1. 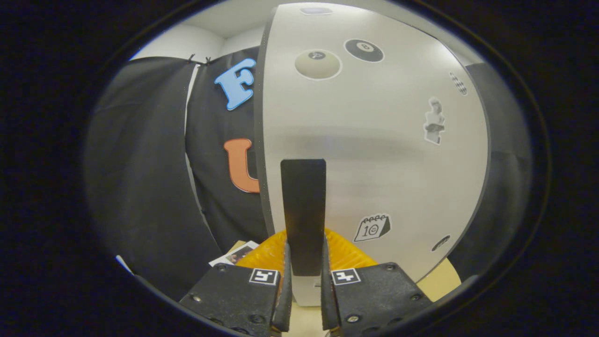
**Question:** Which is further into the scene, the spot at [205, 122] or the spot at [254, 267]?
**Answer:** the spot at [205, 122]

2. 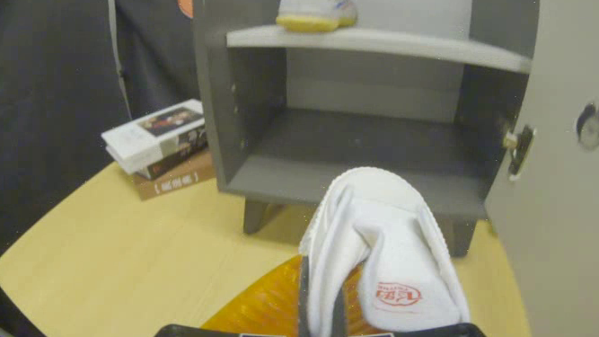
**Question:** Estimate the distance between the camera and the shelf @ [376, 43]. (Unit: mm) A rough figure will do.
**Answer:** 262mm

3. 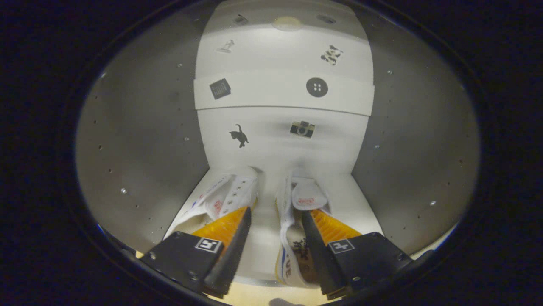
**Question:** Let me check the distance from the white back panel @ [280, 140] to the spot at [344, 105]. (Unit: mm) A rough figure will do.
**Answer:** 139mm

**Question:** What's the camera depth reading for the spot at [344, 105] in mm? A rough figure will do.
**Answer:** 205mm

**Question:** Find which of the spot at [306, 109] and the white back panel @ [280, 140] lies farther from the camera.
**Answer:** the white back panel @ [280, 140]

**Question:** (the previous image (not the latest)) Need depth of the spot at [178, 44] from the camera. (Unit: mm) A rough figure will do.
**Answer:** 739mm

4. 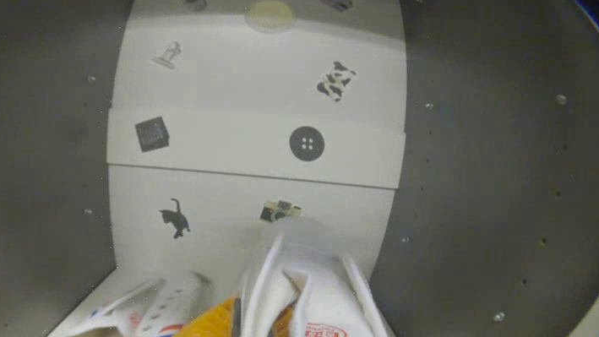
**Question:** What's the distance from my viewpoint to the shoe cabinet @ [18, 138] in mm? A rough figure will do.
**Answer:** 117mm

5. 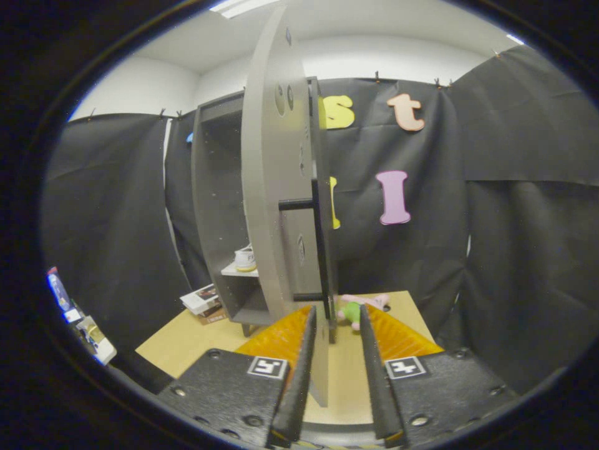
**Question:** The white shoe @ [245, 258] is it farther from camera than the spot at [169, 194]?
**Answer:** no

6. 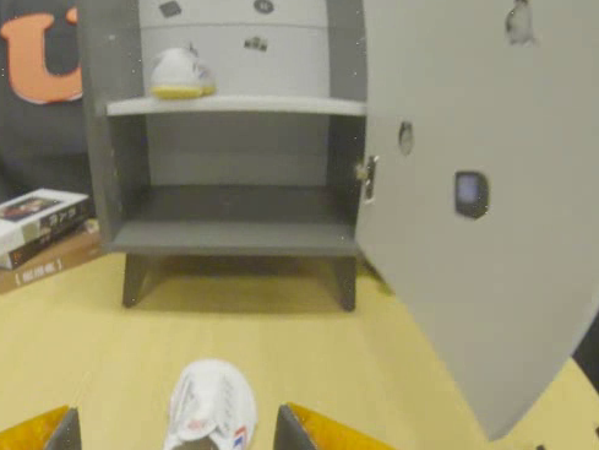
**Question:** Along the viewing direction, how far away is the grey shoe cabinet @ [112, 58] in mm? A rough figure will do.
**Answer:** 471mm

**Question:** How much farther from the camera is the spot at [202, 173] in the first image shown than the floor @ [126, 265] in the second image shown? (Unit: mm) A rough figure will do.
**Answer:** 397mm

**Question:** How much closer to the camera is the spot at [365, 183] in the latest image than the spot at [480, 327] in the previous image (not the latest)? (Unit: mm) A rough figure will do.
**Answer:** 79mm

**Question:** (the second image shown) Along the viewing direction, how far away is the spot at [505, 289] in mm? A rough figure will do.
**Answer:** 327mm

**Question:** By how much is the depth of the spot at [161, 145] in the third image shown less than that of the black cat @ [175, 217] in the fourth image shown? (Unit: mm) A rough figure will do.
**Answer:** 121mm

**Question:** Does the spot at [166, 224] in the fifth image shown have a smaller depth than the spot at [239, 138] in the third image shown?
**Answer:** no

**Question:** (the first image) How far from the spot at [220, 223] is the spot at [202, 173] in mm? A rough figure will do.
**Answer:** 380mm

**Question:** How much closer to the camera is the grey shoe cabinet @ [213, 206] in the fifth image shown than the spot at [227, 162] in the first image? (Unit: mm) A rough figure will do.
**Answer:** 112mm

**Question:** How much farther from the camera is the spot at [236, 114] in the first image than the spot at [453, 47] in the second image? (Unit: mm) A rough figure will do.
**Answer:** 458mm

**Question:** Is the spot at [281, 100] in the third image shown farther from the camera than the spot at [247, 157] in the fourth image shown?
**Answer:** no

